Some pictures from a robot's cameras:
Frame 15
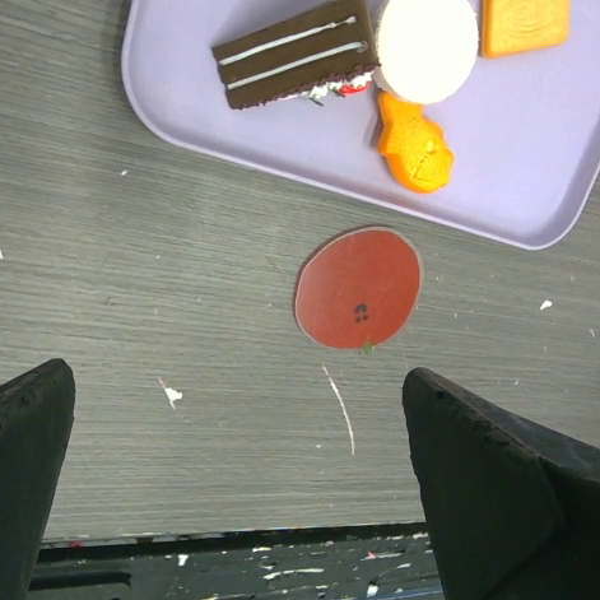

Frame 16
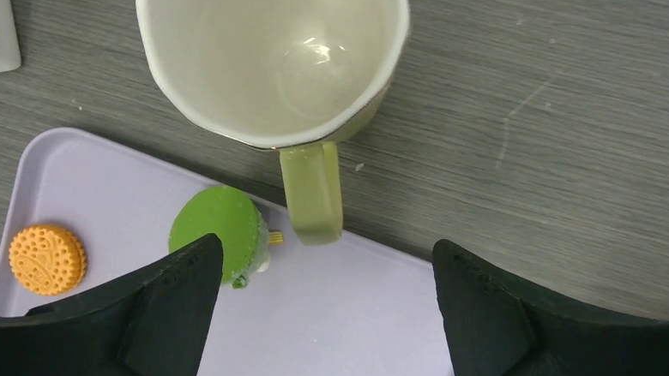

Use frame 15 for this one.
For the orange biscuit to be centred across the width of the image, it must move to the left.
